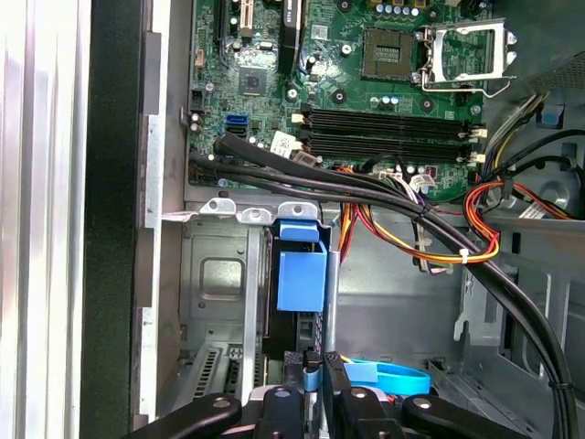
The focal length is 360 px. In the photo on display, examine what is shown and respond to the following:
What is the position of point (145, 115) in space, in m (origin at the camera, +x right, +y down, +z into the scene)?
(-0.057, -0.042, 0.139)

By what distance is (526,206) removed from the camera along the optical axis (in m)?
0.285

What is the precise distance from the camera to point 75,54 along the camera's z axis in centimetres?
29.5

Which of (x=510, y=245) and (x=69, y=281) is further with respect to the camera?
(x=69, y=281)

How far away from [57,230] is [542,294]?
0.372 metres

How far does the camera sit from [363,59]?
0.969 ft

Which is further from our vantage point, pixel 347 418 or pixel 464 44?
pixel 464 44

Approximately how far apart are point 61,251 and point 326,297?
0.819ft

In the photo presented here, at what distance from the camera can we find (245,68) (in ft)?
0.947

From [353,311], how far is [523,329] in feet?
0.463

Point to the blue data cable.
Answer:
[389,376]

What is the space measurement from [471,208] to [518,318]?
94 mm

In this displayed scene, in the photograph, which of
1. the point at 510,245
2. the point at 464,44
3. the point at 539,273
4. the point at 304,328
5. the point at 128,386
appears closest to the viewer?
the point at 128,386

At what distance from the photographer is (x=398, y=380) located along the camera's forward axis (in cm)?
15.9

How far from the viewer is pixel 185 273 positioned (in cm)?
30.6

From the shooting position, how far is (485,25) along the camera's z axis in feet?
0.938

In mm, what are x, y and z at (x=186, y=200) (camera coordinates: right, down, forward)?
(-86, -18, 293)

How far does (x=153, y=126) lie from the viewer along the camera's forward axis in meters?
0.141
